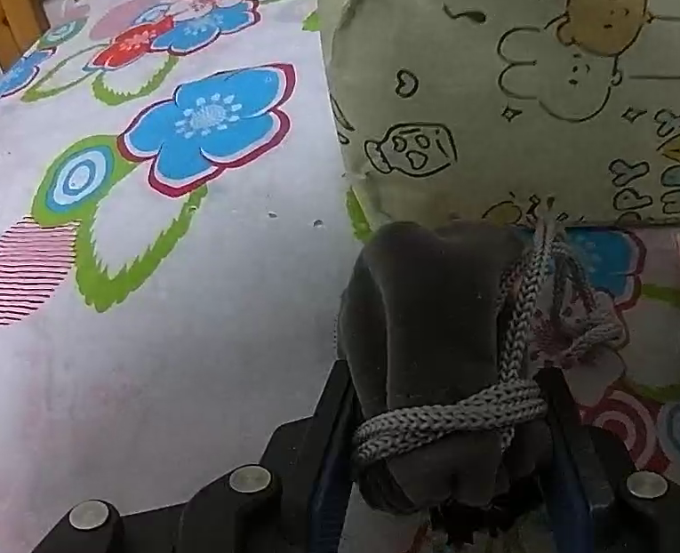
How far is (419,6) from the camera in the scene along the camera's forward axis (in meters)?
0.10

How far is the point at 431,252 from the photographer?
9.2 cm

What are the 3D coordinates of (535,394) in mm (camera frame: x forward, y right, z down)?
(88, 33, 21)

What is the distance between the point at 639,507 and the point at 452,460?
30 mm

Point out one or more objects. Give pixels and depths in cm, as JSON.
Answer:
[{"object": "flowered table", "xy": [83, 372], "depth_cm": 16.3}, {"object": "dark grey drawstring pouch", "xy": [438, 327], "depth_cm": 8.9}, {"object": "pale green cartoon-print fabric bin", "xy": [616, 60], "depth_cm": 10.7}]

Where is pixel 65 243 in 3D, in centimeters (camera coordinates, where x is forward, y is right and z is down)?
(20.5, -11.4, -1.1)

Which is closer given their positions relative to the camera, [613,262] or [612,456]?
[612,456]

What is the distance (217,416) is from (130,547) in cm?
7.2

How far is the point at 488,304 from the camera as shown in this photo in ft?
0.29

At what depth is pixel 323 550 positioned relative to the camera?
0.08 metres

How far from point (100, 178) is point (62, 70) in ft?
0.54

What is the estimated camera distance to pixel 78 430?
5.86 inches

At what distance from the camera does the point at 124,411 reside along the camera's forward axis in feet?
0.50

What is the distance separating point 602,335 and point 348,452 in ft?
0.26

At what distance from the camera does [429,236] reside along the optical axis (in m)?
0.09

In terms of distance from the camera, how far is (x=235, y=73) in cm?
26.8

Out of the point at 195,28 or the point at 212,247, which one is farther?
the point at 195,28

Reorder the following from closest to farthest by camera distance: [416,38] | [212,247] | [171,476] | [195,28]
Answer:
[416,38] < [171,476] < [212,247] < [195,28]
